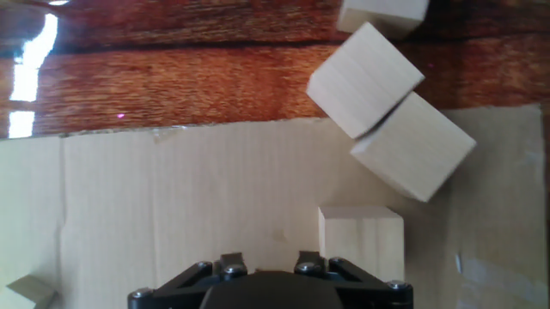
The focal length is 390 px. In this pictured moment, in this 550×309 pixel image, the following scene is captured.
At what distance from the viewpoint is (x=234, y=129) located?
353mm

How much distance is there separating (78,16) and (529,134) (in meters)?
0.423

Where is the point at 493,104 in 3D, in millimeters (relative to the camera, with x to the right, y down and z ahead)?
(196, -42, 353)

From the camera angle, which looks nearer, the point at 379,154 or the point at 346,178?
the point at 379,154

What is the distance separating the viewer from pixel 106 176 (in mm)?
352

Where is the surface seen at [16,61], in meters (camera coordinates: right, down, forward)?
(-0.241, -0.083, 0.359)

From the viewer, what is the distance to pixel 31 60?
0.358 meters

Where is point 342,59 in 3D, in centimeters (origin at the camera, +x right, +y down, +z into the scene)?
(4.9, -7.0, 29.5)

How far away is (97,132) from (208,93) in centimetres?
10.7

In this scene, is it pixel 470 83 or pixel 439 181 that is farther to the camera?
pixel 470 83

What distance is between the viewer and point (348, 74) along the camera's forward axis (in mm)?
295

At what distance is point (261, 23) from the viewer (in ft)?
1.169

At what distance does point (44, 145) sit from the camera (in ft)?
1.161

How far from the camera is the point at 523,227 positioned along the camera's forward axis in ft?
1.145

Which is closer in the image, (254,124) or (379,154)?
(379,154)

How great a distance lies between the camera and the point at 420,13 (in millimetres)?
295

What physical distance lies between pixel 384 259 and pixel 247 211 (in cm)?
12.6

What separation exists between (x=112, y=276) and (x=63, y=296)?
0.158 feet

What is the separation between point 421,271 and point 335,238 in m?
0.112

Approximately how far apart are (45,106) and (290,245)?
25.7 centimetres

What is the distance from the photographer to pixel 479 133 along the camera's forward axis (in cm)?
35.0
